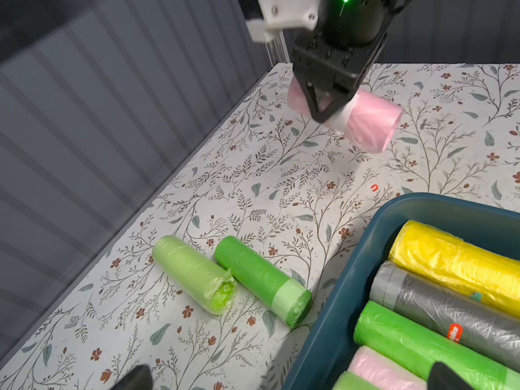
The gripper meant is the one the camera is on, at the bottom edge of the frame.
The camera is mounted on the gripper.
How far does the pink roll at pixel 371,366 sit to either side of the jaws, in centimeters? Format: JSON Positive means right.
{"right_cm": 7.4}

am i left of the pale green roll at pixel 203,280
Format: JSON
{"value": false}

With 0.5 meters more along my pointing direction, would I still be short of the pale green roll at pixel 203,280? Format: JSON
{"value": false}

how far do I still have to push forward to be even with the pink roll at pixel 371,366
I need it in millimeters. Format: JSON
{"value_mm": 101}

